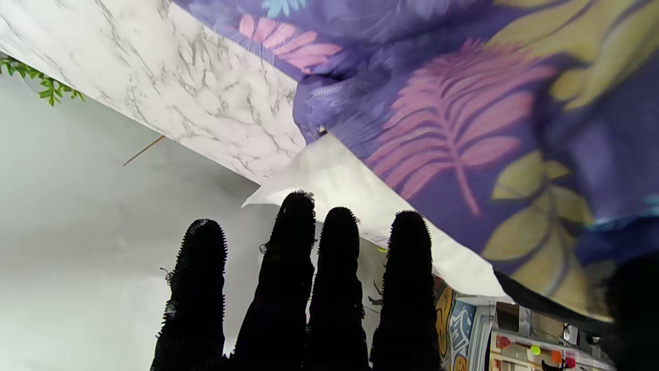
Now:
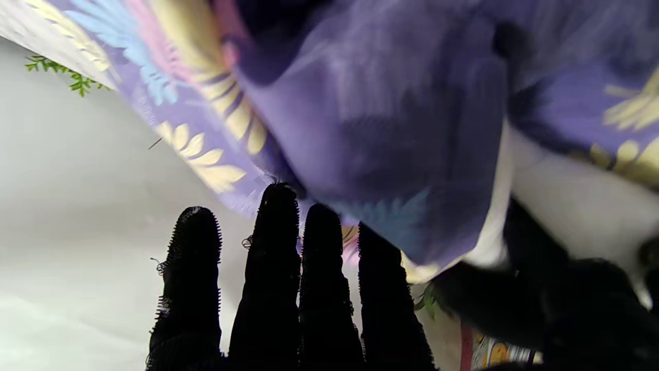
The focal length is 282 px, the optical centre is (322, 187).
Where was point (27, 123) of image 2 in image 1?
out of view
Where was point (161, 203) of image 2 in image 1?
[133, 225]
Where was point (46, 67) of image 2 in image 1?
[12, 70]
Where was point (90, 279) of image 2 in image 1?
[44, 316]
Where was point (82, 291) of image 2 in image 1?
[31, 332]
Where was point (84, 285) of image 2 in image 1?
[35, 324]
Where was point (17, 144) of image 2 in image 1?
out of view
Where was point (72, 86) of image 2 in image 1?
[41, 94]
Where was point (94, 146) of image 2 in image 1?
[57, 161]
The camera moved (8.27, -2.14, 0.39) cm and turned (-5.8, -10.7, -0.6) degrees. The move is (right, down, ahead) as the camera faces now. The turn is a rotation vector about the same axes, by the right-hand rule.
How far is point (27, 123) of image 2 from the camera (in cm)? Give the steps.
In image 1: out of view, so can't triangulate
Estimated depth ≈ 47.3 cm
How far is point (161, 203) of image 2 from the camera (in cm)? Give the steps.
In image 1: (133, 225)
Lens distortion: small
Without the rotation = (133, 225) rotated by (5.8, 10.7, 0.6) degrees = (202, 192)
Parallax in x = 202 − 161 = 41 px
Pixels from centre = 202 − 322 = -120 px
Depth = (focal length × move right − pixels from centre × move ahead) / parallax = (282 × 8.27 − (-120) × 0.39) / 41 = (2332.14 − (-46.8)) / 41 = 2378.94 / 41 = 58.0 cm
